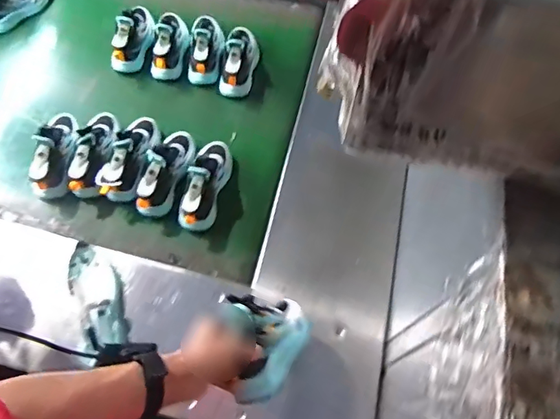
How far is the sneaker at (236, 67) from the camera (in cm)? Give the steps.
Edge pixels: (246, 27), (234, 99)
True size across the view ≈ 16.7 cm
Apparent size = √((246 − 234)² + (99 − 27)²) = 73 px
Focal length ≈ 480 px
Distance from the camera = focal length × true size / apparent size = 480 × 16.7 / 73 = 109.8 cm
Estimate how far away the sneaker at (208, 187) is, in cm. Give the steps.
Edge pixels: (220, 141), (188, 231)
True size across the view ≈ 18.7 cm
Apparent size = √((220 − 188)² + (231 − 141)²) = 96 px
Distance from the camera = focal length × true size / apparent size = 480 × 18.7 / 96 = 93.5 cm
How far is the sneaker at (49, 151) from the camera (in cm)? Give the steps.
Edge pixels: (60, 113), (44, 201)
True size across the view ≈ 17.9 cm
Apparent size = √((60 − 44)² + (201 − 113)²) = 89 px
Distance from the camera = focal length × true size / apparent size = 480 × 17.9 / 89 = 96.5 cm
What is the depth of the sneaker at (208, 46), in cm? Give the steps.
Edge pixels: (209, 15), (203, 86)
True size across the view ≈ 16.7 cm
Apparent size = √((209 − 203)² + (86 − 15)²) = 71 px
Distance from the camera = focal length × true size / apparent size = 480 × 16.7 / 71 = 112.9 cm
